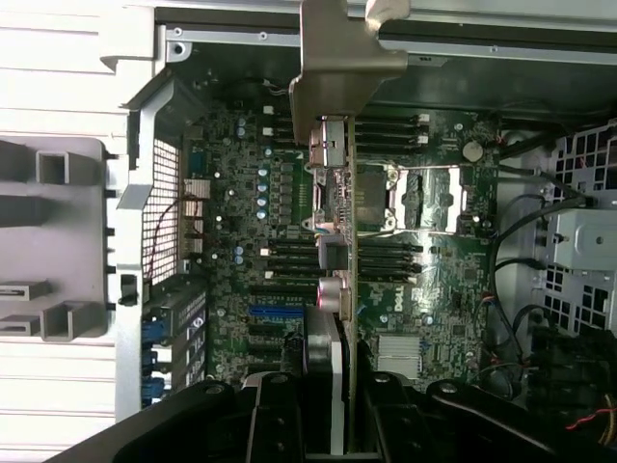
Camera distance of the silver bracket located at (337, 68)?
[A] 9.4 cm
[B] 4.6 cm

[A] 9.4 cm

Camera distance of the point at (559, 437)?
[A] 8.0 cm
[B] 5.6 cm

[A] 8.0 cm

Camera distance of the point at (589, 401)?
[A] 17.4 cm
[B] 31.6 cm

[B] 31.6 cm

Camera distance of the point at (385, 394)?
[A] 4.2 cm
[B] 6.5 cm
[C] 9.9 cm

[C] 9.9 cm

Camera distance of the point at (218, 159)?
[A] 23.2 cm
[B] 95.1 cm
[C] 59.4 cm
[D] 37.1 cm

[D] 37.1 cm

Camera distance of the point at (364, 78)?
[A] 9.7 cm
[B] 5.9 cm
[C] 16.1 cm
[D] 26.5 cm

[A] 9.7 cm

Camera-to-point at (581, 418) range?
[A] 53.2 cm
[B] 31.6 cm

[B] 31.6 cm

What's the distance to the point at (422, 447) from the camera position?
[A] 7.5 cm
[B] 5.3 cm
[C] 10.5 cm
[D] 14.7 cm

[A] 7.5 cm

